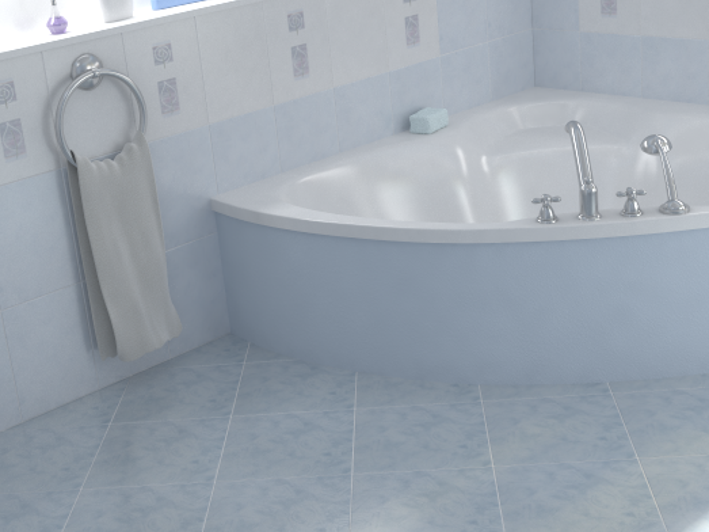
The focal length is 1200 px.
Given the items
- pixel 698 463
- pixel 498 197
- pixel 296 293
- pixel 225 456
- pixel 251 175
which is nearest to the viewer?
pixel 698 463

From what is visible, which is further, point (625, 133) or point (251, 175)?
point (625, 133)

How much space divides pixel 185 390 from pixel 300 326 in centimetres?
38

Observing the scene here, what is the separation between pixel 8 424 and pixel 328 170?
126 cm

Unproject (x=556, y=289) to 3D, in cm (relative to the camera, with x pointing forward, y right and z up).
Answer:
(315, 52, -6)

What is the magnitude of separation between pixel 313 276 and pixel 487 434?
2.26 ft

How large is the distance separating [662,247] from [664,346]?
0.90ft

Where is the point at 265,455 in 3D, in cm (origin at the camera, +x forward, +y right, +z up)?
(301, -22, -47)

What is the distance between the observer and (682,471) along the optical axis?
279 cm

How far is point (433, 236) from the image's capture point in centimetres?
315

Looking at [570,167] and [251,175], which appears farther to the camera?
[570,167]

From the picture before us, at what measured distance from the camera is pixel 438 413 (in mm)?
3146

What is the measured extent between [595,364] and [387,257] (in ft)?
2.01

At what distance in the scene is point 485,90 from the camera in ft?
14.3

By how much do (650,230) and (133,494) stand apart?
1.44 metres

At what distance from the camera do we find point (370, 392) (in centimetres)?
329

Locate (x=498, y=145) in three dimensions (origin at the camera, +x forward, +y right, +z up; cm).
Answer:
(416, 49, 41)

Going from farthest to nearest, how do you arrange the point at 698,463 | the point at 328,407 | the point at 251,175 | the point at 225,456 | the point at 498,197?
the point at 498,197 > the point at 251,175 > the point at 328,407 > the point at 225,456 > the point at 698,463

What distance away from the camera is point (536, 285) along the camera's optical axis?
10.3 feet

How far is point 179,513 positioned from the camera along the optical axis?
279 cm

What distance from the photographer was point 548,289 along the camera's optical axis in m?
3.15

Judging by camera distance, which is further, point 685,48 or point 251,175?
point 685,48

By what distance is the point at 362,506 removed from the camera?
9.04ft
